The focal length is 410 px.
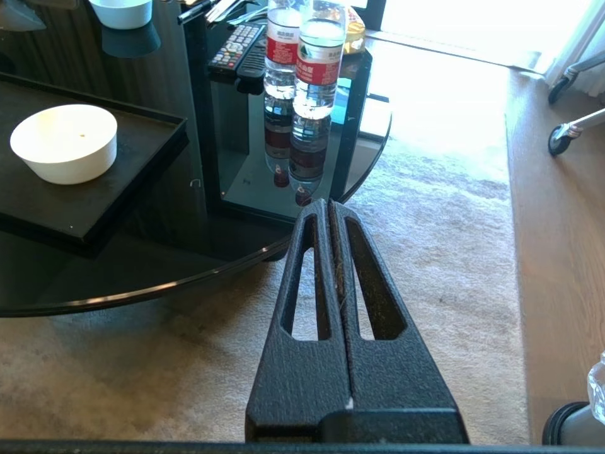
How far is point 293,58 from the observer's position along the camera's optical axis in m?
0.62

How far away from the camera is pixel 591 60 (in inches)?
58.99

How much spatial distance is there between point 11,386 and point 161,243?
57.5cm

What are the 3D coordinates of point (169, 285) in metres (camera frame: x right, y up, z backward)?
(-0.136, -0.059, -0.411)

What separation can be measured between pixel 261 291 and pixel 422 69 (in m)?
1.31

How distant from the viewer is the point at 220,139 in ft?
1.93

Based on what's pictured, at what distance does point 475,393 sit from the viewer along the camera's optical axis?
819 millimetres

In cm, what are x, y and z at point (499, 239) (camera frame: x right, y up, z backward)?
(53.5, -3.5, -111.3)

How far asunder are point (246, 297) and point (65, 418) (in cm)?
40.5

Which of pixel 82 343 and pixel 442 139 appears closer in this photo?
pixel 82 343

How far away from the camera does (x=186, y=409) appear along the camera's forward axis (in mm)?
746

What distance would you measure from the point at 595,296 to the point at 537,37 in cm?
123.1

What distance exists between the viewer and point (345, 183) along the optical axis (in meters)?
0.55

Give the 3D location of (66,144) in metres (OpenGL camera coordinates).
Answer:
(-0.310, 0.109, -0.526)

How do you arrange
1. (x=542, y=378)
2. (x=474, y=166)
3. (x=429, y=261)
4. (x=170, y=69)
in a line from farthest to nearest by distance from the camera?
(x=474, y=166)
(x=429, y=261)
(x=542, y=378)
(x=170, y=69)

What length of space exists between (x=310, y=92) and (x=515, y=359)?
716 mm

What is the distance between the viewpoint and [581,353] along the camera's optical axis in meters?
0.91

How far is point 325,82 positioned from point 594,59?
142.9 cm

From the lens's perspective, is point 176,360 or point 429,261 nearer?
point 176,360

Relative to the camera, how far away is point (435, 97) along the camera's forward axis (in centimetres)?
160.1

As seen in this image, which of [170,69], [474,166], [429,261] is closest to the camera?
[170,69]

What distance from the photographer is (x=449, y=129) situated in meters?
1.46

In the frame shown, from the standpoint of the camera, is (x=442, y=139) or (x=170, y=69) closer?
(x=170, y=69)
